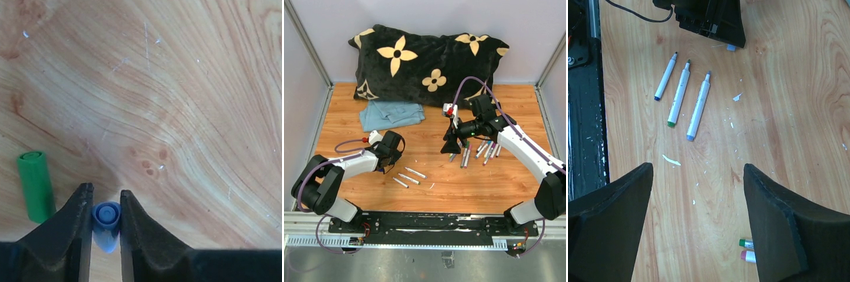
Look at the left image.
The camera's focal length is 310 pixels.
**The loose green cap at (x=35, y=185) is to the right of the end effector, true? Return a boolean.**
False

